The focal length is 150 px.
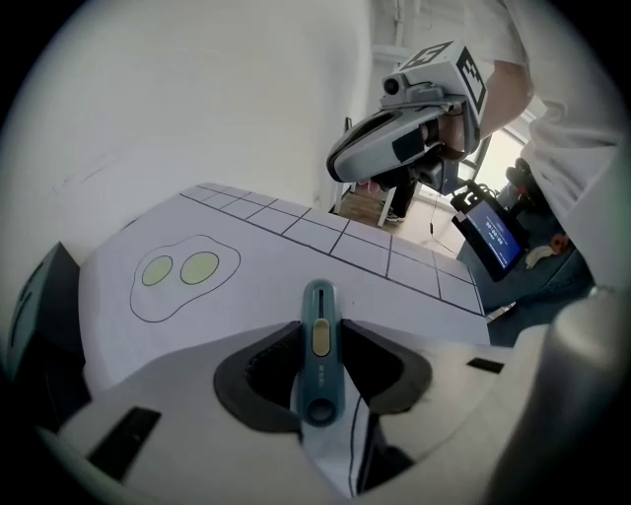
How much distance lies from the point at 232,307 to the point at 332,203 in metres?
1.501

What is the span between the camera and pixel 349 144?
0.100 meters

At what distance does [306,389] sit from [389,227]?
68.69 inches

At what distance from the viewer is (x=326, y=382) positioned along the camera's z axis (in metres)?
0.073

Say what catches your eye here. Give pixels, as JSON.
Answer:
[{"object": "teal utility knife", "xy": [318, 302]}]

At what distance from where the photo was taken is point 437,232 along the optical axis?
63.11 inches

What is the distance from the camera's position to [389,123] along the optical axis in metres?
0.084

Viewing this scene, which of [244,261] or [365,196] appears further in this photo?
[365,196]

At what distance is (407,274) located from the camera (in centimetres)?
15.4

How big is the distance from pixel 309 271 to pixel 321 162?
1.013 metres

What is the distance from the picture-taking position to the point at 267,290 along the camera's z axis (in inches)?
5.07

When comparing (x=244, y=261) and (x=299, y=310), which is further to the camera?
(x=244, y=261)

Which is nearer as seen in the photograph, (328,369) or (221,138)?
(328,369)

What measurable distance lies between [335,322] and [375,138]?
132 mm

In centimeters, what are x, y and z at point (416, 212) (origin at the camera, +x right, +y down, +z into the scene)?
(146.5, -57.5, 191.4)

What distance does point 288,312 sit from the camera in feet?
0.383

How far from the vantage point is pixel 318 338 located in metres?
0.091

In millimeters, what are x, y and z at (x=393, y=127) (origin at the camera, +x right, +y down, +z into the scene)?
(55, -88, 81)
